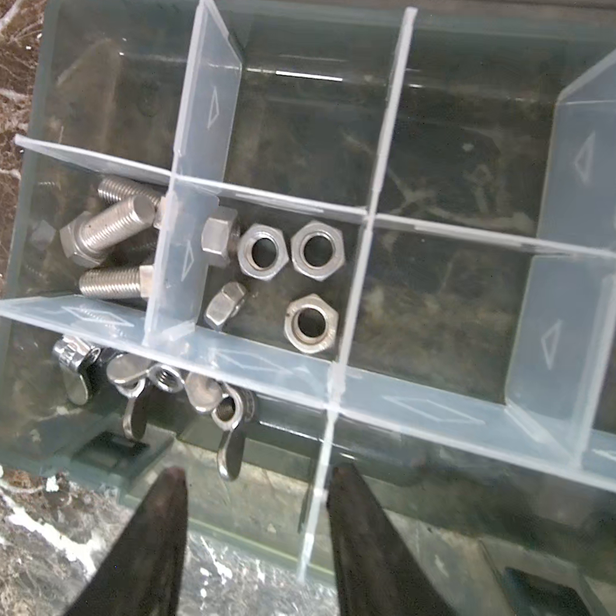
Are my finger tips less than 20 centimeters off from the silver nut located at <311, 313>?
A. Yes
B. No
A
